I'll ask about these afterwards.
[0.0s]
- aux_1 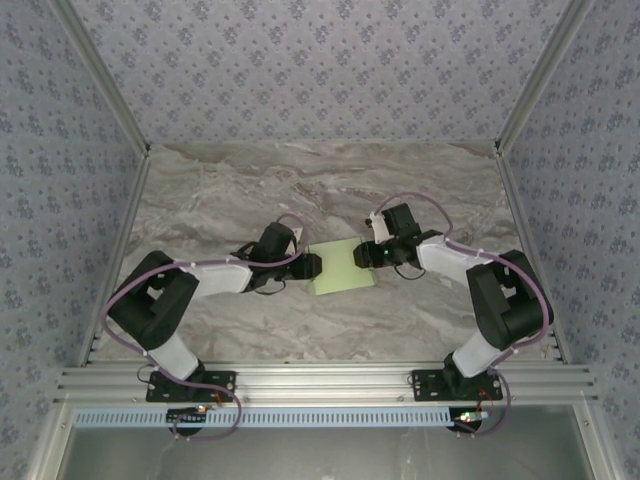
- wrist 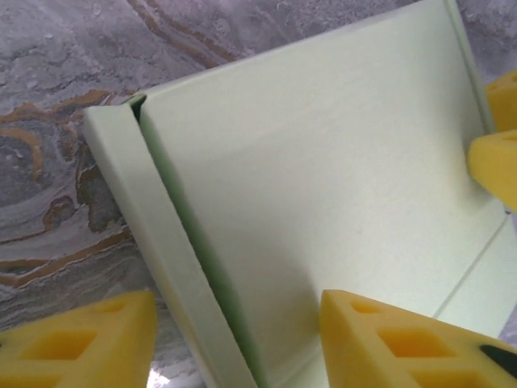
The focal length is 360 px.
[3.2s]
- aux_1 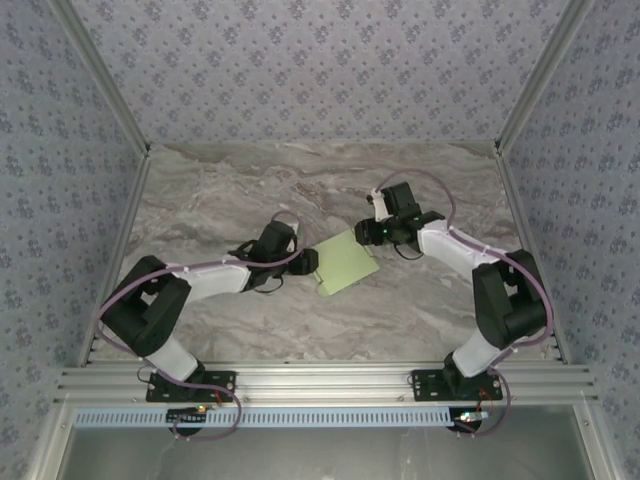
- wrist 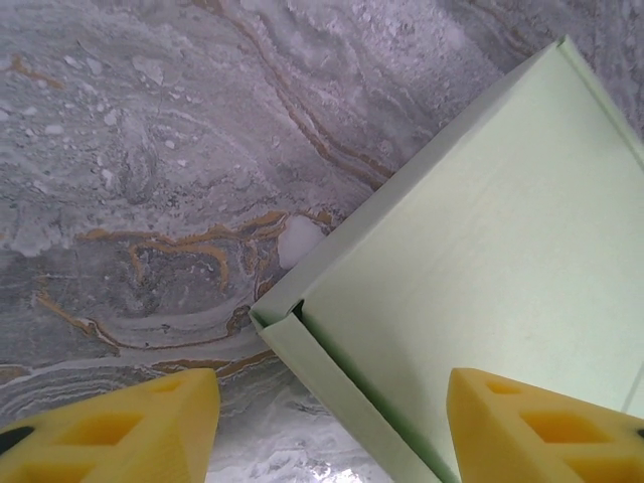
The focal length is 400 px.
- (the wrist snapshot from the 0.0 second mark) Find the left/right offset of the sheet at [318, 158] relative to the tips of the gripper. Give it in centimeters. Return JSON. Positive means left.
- {"left_cm": -2.2}
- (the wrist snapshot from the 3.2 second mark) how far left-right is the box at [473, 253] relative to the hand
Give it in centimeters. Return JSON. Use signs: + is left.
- {"left_cm": -4.0}
